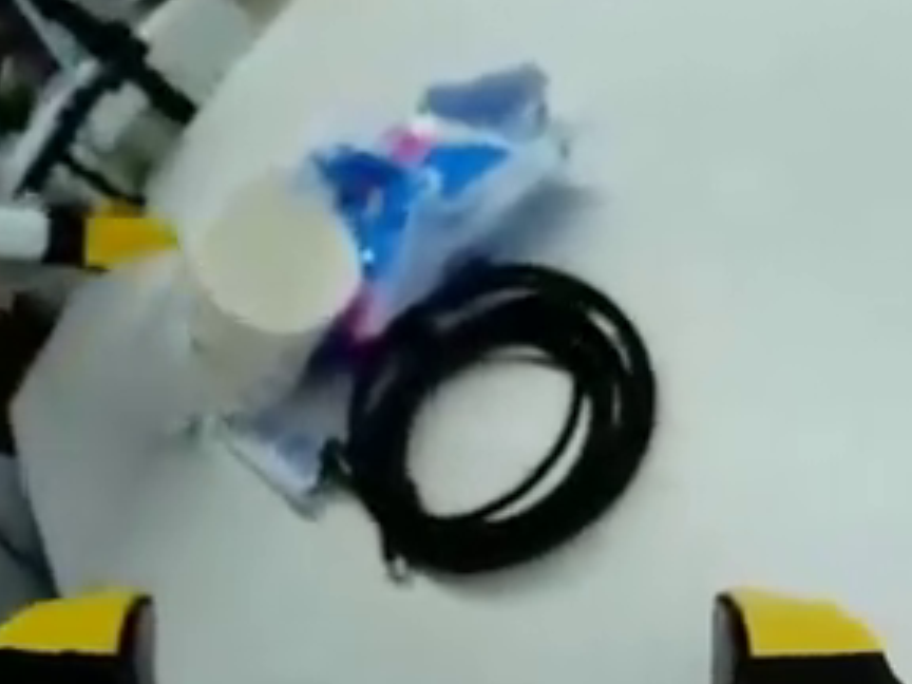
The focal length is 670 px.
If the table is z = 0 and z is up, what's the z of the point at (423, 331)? 19mm.
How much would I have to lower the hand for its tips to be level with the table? 65mm.
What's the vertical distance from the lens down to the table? 177mm.
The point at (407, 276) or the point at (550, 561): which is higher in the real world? The point at (407, 276).
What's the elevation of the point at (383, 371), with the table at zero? 21mm.
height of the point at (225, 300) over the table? 83mm.
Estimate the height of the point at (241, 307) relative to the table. 78mm.
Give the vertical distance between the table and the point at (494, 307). 16mm.
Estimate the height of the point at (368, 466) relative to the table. 18mm.
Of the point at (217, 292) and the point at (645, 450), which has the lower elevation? The point at (645, 450).
